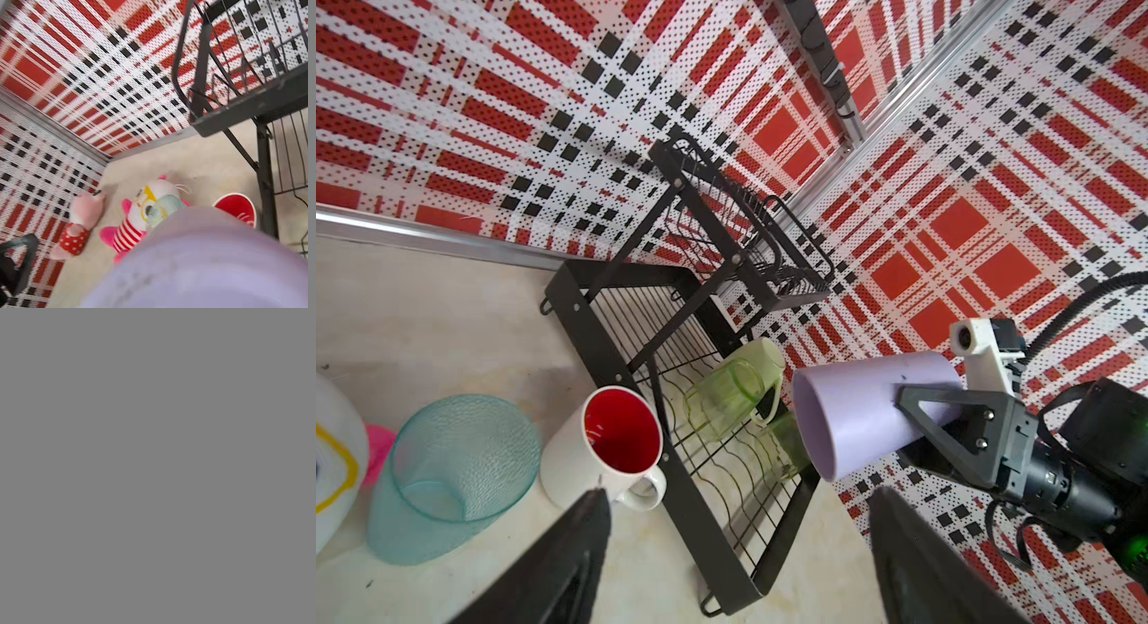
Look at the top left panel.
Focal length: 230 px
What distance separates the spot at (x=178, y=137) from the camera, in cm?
67.0 centimetres.
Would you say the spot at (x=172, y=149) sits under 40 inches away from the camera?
Yes.
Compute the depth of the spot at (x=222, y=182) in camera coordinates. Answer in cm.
45.7 centimetres.
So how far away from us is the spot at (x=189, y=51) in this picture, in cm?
50.4 centimetres.
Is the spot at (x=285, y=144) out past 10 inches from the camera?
Yes.
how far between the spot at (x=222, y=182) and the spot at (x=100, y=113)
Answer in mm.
471 millimetres.
